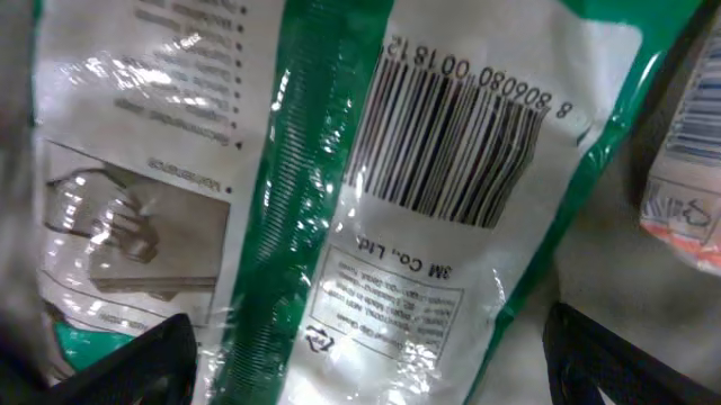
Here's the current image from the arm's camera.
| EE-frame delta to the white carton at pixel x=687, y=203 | Right by 6.3 cm, up by 4.2 cm and back by 0.9 cm. |
